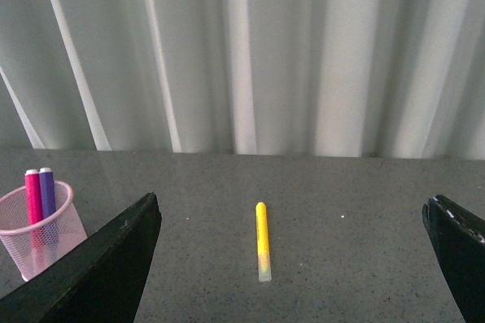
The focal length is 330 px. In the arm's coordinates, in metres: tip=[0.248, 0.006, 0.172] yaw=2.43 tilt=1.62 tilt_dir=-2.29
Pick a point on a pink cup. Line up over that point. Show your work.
Pink cup: pixel (32, 246)
Going straight down, the gripper lands: below the image
Error right in the image ≈ -0.275 m
Error up in the image ≈ 0.189 m
Image right, in the arm's axes = (cos(yaw), sin(yaw)) = (cos(2.43), sin(2.43)) = (-0.757, 0.653)
Image up, in the arm's axes = (-sin(yaw), cos(yaw)) = (-0.653, -0.757)
Move = error right · image right + error up · image up = -0.275 · (-0.757, 0.653) + 0.189 · (-0.653, -0.757) = (0.085, -0.323) m
Target = tip + move = (0.248, 0.006) + (0.085, -0.323) = (0.333, -0.317) m
Length of the move = √(0.085² + (-0.323)²) = 0.334 m
Lined up before the move (within 0.02 m)? 0.334 ≥ 0.02, so no
